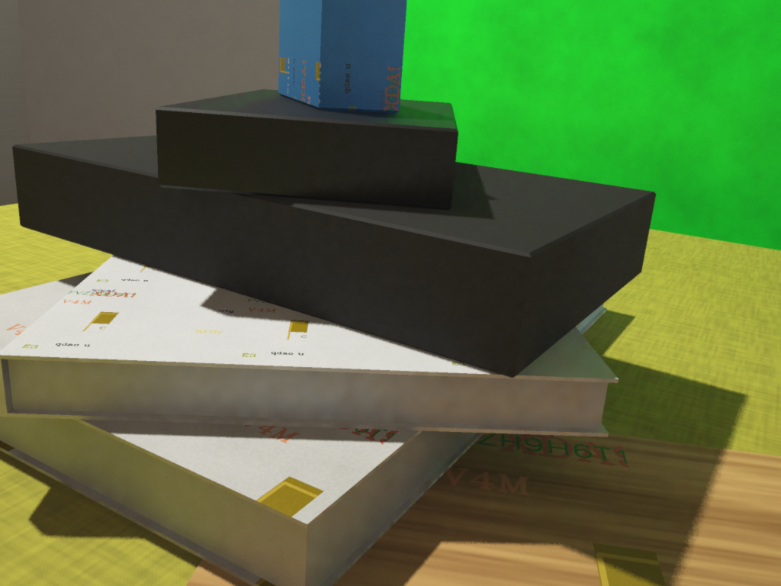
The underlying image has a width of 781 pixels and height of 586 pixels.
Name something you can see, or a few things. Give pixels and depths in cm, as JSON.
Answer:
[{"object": "box", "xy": [309, 150], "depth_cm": 19.2}]

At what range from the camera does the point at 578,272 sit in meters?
0.191

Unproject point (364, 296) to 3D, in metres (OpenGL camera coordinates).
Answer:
(-0.007, -0.001, -0.184)

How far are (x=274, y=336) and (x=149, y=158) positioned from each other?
102 millimetres

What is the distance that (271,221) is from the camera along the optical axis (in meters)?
0.196

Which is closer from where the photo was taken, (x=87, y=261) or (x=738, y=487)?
(x=738, y=487)

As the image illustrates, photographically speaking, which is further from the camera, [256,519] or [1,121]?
[1,121]

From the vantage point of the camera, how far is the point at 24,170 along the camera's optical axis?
0.835 feet

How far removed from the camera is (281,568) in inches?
5.72

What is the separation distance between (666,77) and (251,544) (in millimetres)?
612

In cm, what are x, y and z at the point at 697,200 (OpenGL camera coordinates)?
(28.1, 8.5, -64.8)

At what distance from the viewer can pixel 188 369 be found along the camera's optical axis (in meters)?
0.166

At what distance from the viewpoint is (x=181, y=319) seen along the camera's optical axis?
0.188 m

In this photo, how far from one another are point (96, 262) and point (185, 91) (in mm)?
3299

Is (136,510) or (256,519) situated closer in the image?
(256,519)

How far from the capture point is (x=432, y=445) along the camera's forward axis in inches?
7.30

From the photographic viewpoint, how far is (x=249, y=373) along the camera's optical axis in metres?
0.167

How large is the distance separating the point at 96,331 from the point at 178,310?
0.078ft
